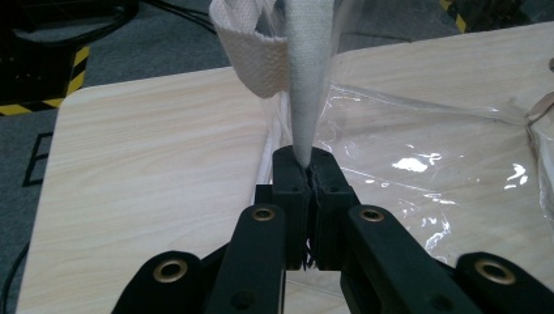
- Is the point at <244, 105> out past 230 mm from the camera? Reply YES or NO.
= YES.
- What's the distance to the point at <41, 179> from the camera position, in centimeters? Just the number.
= 94
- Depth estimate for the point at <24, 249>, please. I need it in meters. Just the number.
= 0.83
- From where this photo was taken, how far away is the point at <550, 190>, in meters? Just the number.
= 0.24
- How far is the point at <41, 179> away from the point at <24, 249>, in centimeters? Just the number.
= 23
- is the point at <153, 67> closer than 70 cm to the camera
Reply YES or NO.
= NO.
